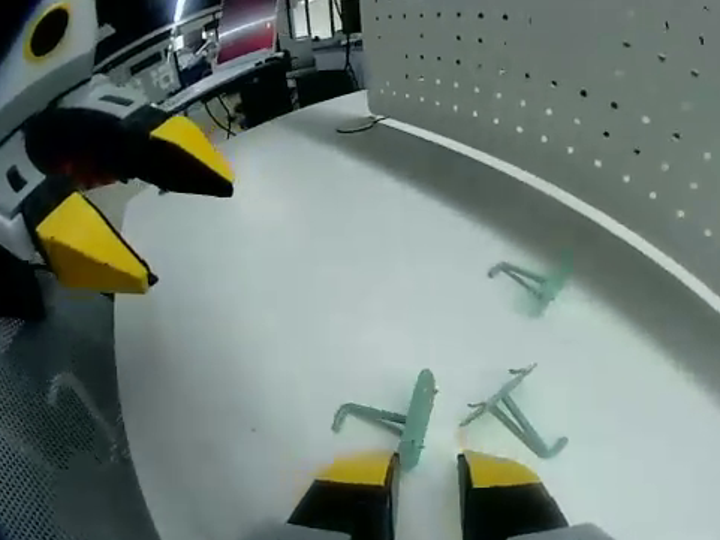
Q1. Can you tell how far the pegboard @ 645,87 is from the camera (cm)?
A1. Roughly 11.7 cm.

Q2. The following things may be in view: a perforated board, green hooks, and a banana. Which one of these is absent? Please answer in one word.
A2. Banana

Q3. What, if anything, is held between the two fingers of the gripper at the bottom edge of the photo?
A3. The gripper is not holding anything between its fingers.

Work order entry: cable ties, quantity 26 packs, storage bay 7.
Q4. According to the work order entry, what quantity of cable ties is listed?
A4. The listed quantity of cable ties is 26 packs.

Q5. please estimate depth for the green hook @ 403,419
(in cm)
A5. Roughly 13.0 cm.

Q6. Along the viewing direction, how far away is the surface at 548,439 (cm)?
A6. Roughly 10.9 cm.

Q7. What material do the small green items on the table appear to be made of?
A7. They appear to be made of plastic or coated metal.

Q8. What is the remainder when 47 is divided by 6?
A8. The remainder is 5.

